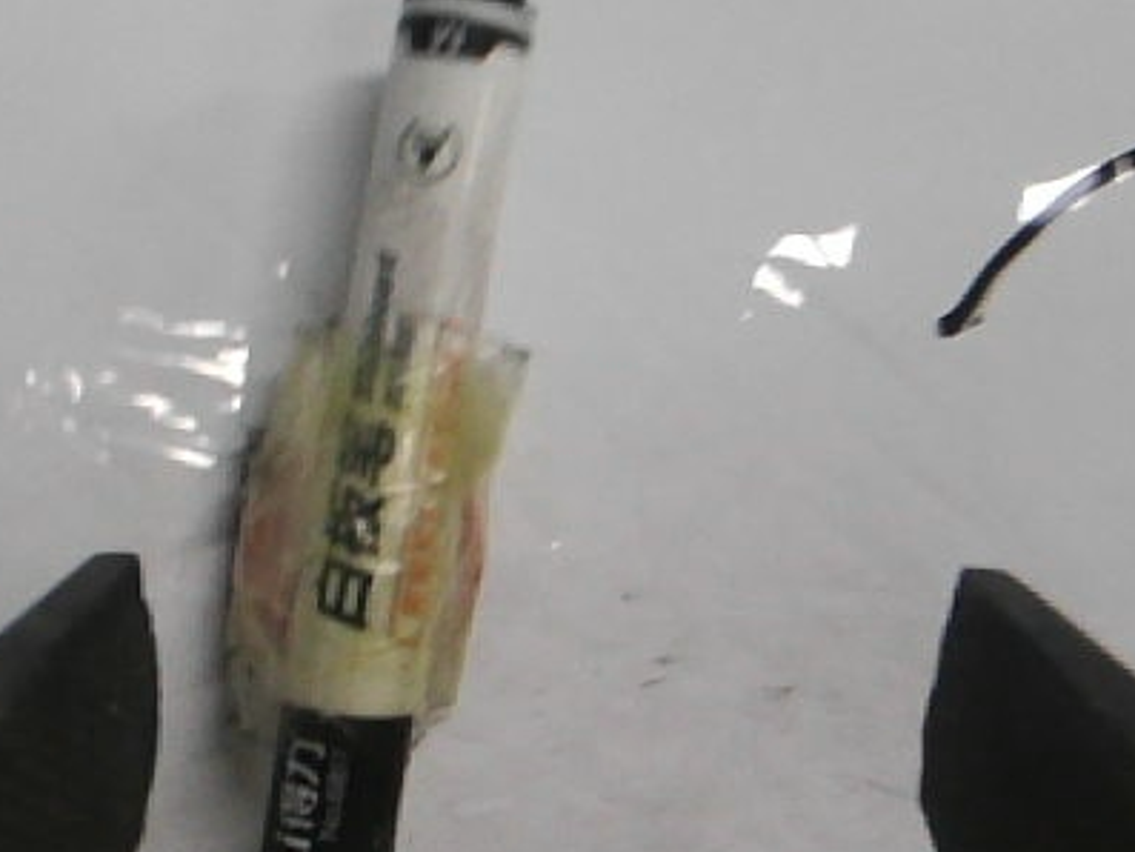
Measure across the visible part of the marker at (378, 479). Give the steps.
Real size ≈ 1.6 cm
Opposite edges: (318, 471), (463, 491)
Size in pixels = √((463 - 318)² + (491 - 471)²) = 146 px
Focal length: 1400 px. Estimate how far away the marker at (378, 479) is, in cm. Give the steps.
Depth = focal length × real size / size in pixels = 1400 × 1.6 / 146 = 15.3 cm
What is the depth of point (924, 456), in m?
0.215
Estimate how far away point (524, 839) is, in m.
0.194
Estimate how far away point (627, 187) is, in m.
0.197
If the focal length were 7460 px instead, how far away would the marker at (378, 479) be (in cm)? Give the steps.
Depth = focal length × real size / size in pixels = 7460 × 1.6 / 146 = 81.8 cm
